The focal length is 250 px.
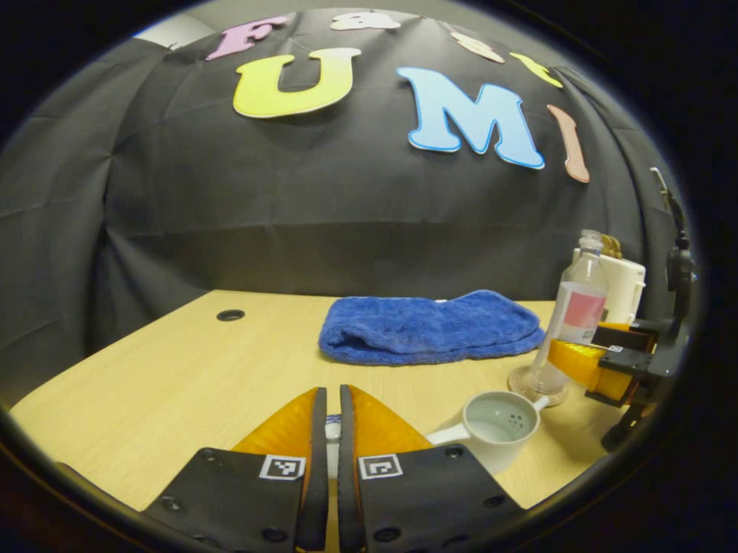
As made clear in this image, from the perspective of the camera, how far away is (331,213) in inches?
20.32

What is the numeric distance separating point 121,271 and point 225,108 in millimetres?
589

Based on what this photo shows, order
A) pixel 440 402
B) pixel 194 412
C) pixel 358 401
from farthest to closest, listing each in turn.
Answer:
pixel 440 402 > pixel 194 412 > pixel 358 401

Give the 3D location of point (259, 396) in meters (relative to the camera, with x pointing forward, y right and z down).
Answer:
(0.212, -0.111, 0.146)

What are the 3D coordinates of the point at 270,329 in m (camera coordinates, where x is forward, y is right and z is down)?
(0.380, -0.164, 0.101)

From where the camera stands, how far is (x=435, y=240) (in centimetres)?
53.2

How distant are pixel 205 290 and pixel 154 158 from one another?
1.588 feet

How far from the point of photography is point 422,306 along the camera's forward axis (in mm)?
421

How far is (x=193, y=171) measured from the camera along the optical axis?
0.45 meters

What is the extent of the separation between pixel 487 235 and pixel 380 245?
0.855 feet

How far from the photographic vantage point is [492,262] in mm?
544

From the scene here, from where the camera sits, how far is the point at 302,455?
2.55 inches

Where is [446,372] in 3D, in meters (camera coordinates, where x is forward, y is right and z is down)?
(0.284, 0.103, 0.137)

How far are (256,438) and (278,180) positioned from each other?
552 mm

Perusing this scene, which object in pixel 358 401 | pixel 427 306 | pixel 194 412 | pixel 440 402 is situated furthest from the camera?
pixel 427 306

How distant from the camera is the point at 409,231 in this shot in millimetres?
527

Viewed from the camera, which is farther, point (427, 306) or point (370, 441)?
point (427, 306)

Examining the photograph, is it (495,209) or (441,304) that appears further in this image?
(495,209)

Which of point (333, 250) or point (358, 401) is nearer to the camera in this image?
point (358, 401)

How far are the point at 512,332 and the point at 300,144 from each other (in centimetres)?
59.6

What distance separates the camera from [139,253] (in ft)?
1.49

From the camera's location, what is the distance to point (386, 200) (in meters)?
0.51

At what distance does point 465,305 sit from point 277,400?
1.231 feet
